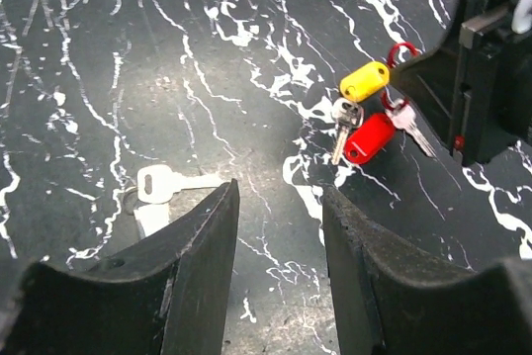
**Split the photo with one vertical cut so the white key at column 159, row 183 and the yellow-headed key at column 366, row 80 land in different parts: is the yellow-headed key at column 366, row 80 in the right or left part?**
right

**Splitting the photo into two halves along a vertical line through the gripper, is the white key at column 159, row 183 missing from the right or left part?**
right

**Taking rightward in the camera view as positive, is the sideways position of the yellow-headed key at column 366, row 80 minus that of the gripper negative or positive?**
positive

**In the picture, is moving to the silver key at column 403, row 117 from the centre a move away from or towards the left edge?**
away from

